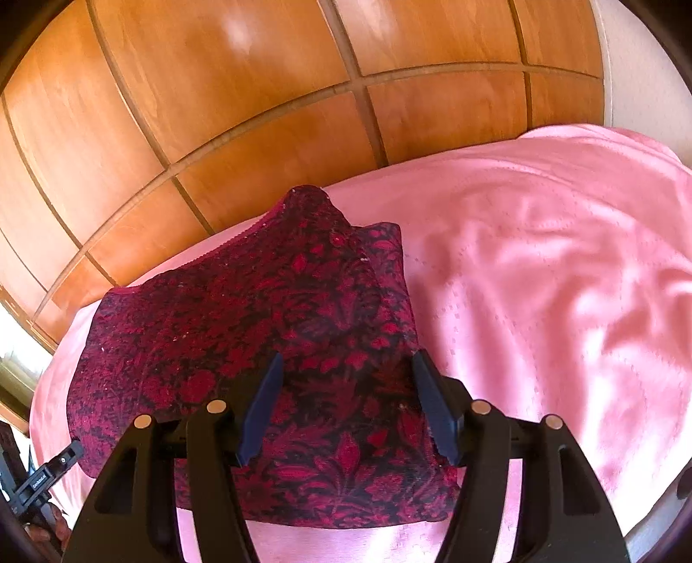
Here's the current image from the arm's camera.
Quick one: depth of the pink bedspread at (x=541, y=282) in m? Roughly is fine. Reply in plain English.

Looks like 0.18 metres.

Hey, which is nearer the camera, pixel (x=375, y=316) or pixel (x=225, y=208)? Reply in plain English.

Going with pixel (x=375, y=316).

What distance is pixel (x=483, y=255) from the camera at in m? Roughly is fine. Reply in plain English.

It's about 0.21 metres away.

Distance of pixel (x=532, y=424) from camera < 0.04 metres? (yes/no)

No

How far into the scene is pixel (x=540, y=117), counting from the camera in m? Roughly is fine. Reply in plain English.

Close to 0.41 metres.

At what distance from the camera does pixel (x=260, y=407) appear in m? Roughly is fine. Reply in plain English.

Roughly 0.08 metres.

